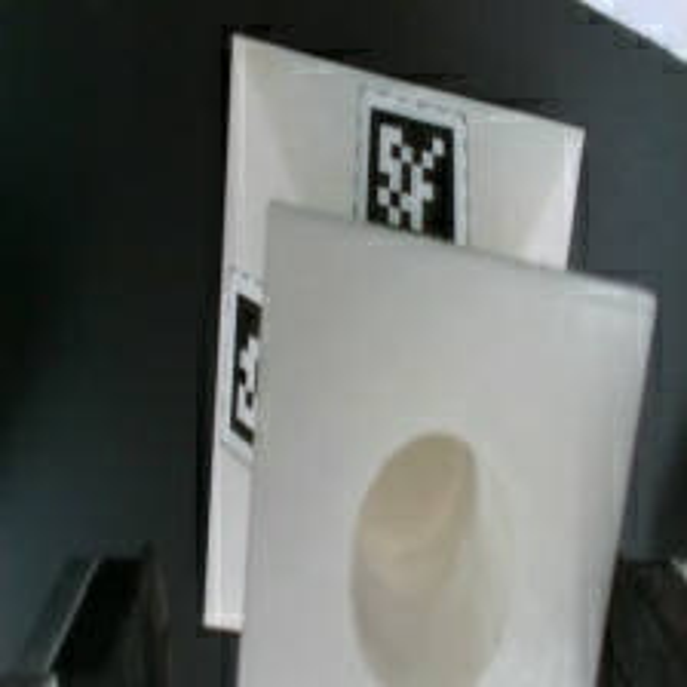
* **distance camera to pixel column 78, row 265 (m):** 0.13
* **closer one (pixel column 243, row 433, pixel column 587, row 541):** pixel column 587, row 541
* **pixel column 406, row 256 distance from viewpoint (m):** 0.07
